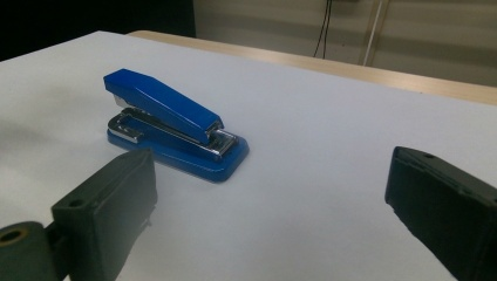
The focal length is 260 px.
Question: For my lab report, what is the width of the glossy blue plastic stapler?
Answer: 0.058 meters

Question: Please report the distance between the lens and the glossy blue plastic stapler.
Answer: 0.216 meters

